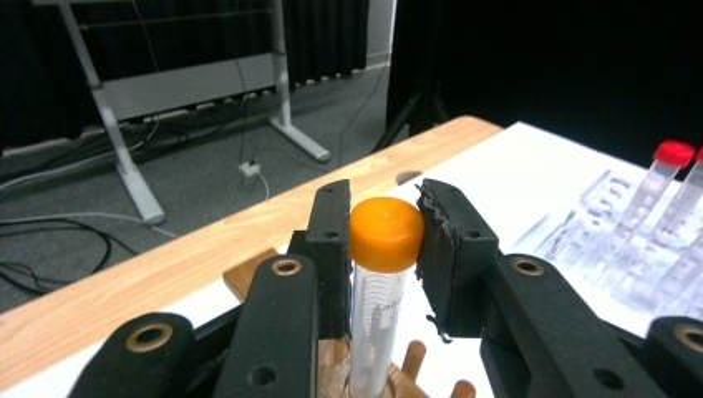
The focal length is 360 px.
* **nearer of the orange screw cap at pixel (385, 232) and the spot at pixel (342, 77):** orange screw cap at pixel (385, 232)
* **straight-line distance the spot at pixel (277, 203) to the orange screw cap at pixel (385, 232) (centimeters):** 36.4
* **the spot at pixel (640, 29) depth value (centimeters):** 83.3
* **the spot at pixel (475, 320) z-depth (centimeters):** 7.9
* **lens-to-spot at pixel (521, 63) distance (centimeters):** 112.9
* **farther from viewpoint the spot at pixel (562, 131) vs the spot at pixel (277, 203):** spot at pixel (562, 131)
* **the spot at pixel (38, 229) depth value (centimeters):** 123.6
